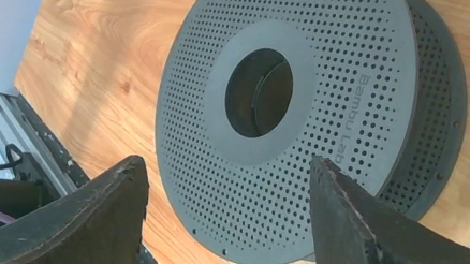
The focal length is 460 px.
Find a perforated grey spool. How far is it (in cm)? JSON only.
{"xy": [349, 18], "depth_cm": 23.8}
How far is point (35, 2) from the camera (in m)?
0.767
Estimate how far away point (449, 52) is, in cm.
26.2
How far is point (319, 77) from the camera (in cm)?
24.4
